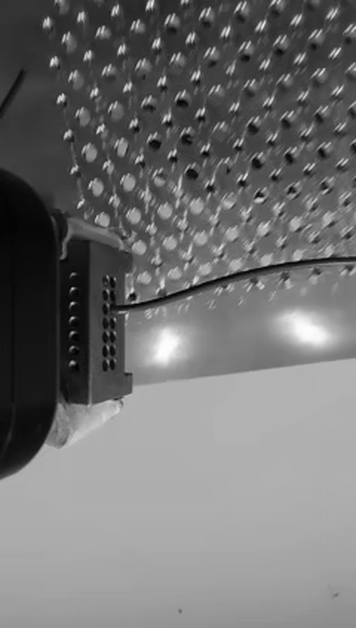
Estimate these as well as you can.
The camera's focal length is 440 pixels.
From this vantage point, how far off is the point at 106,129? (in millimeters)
267
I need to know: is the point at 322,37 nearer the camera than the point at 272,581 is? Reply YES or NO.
YES
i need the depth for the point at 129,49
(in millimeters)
256
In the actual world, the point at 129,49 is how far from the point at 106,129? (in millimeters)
45
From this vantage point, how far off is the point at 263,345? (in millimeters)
296
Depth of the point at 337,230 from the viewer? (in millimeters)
278
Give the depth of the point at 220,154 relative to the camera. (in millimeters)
269
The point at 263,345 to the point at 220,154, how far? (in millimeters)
124
